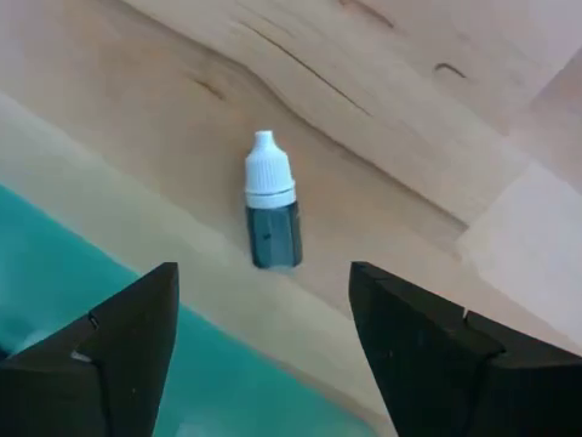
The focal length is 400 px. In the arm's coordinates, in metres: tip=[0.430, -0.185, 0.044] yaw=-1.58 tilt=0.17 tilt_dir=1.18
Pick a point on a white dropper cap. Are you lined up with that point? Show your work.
White dropper cap: pixel (270, 193)
Going straight down, the gripper lands at: (279, 245)
Error right in the picture ≈ -0.003 m
Error up in the picture ≈ 0.018 m
Picture right, in the arm's axes = (cos(yaw), sin(yaw)) = (cos(-1.58), sin(-1.58)) = (-0.009, -1.000)
Picture up, in the arm's axes = (-sin(yaw), cos(yaw)) = (1.000, -0.009)
Move = error right × picture right + error up × picture up = -0.003 × (-0.009, -1.000) + 0.018 × (1.000, -0.009) = (0.018, 0.003) m
New position = tip + move = (0.430, -0.185) + (0.018, 0.003) = (0.448, -0.182) m
Distance to move = √(0.018² + 0.003²) = 0.018 m
Lined up (within 0.02 m)? 0.018 < 0.02, so yes
